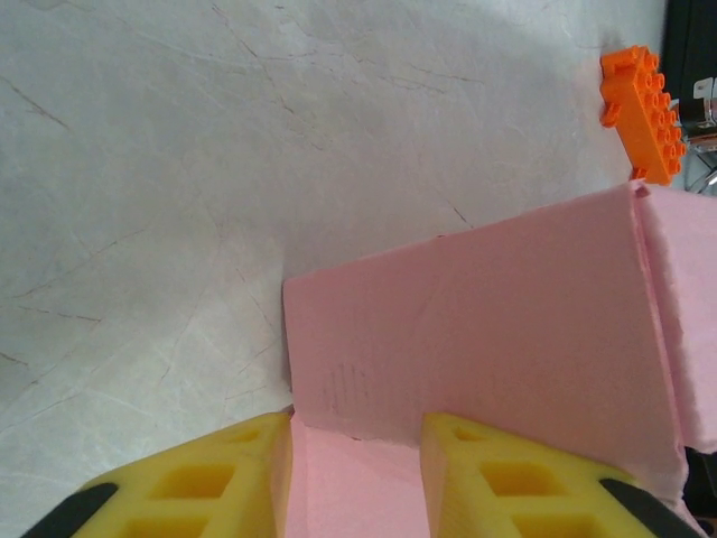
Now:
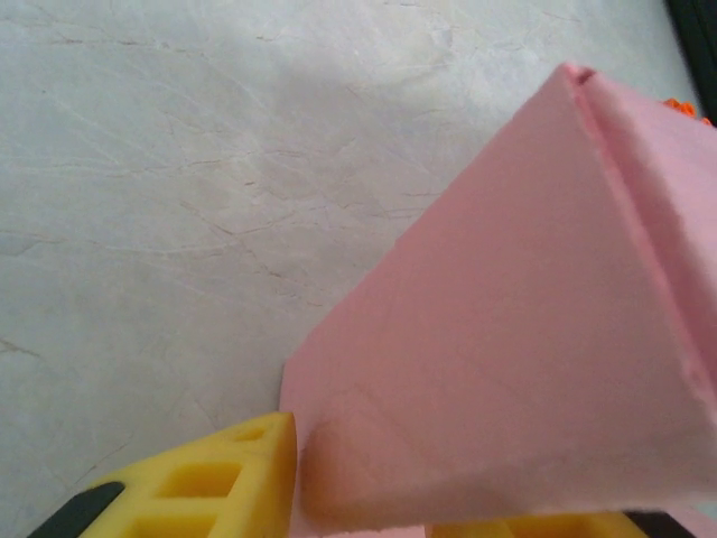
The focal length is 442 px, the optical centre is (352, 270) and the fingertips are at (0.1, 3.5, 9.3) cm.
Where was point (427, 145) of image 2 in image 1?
[441, 22]
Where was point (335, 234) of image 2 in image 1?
[346, 86]
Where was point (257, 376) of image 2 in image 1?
[260, 199]
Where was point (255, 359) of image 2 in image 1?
[261, 183]
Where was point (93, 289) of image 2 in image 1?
[120, 73]
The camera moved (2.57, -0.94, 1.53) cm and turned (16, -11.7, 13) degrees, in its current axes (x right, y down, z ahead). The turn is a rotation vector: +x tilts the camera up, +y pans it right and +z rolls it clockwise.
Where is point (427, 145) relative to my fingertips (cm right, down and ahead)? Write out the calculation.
In image 1: (441, 22)
Lens distortion: small
Without the rotation = (441, 22) rotated by (-16, 11.7, -13) degrees = (481, 135)
Shift in x = 481 - 427 = 54 px
Pixels from centre = 481 - 352 = 129 px
Depth = (focal length * move right - pixels from centre * move ahead) / shift = (442 * 2.57 - 129 * 1.53) / 54 = (1135.94 - 197.37) / 54 = 938.57 / 54 = 17.4 cm
Right of the camera = (x - centre x) * depth / focal length = (427 - 352) * 17.4 / 442 = 3.0 cm
Down from the camera = (y - centre y) * depth / focal length = (145 - 270) * 17.4 / 442 = -4.9 cm
Offset = (right, down, depth) - fingertips = (3.0, -4.9, 17.4) - (0.1, 3.5, 9.3) = (2.9, -8.4, 8.1) cm
Would closing now pinch that exact spot? no
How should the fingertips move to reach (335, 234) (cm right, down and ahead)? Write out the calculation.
In image 1: (346, 86)
Lens distortion: small
Without the rotation = (346, 86) rotated by (-16, 11.7, -13) degrees = (409, 213)
Shift in x = 409 - 335 = 74 px
Pixels from centre = 409 - 352 = 57 px
Depth = (focal length * move right - pixels from centre * move ahead) / shift = (442 * 2.57 - 57 * 1.53) / 74 = (1135.94 - 87.21) / 74 = 1048.73 / 74 = 14.2 cm
Right of the camera = (x - centre x) * depth / focal length = (335 - 352) * 14.2 / 442 = -0.5 cm
Down from the camera = (y - centre y) * depth / focal length = (234 - 270) * 14.2 / 442 = -1.2 cm
Offset = (right, down, depth) - fingertips = (-0.5, -1.2, 14.2) - (0.1, 3.5, 9.3) = (-0.6, -4.7, 4.9) cm
Would closing now pinch that exact spot? no
